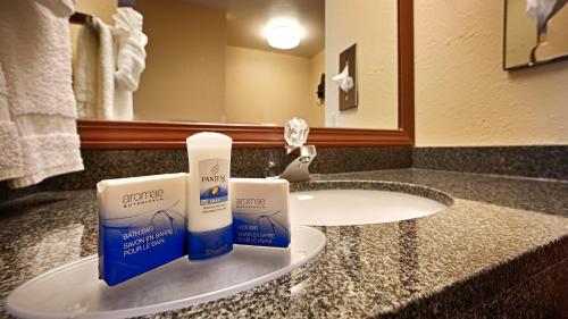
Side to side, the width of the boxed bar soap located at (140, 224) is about 70mm.
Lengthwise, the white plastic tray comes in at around 216mm.
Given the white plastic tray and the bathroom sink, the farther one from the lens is the bathroom sink.
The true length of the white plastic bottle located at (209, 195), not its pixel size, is 98mm.
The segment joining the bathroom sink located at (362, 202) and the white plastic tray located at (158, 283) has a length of 462mm.
